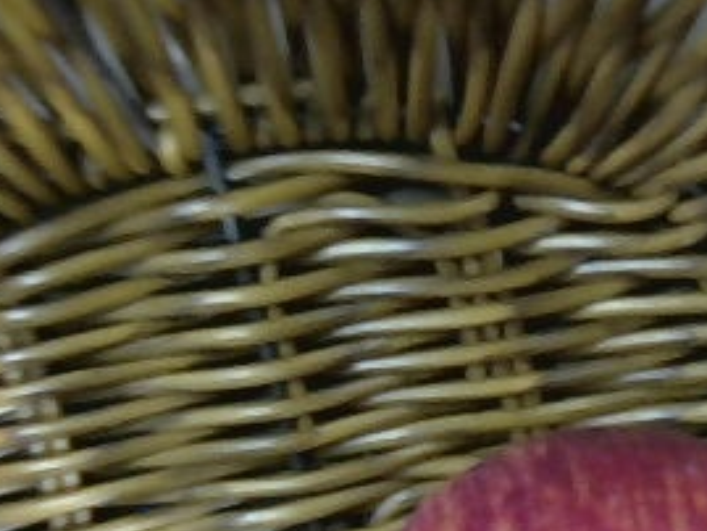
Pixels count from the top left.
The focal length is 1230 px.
Question: How far is the spot at 32,203 from the spot at 261,148, in centimetres? Format: JSON
Answer: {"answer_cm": 3.2}

Question: From where this photo was taken, how far away is the spot at 269,340, in centimetres? Format: JSON
Answer: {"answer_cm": 17.7}

Question: What's the distance between the spot at 576,6 and the spot at 569,445, in centimetres? Format: JSON
Answer: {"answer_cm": 5.6}

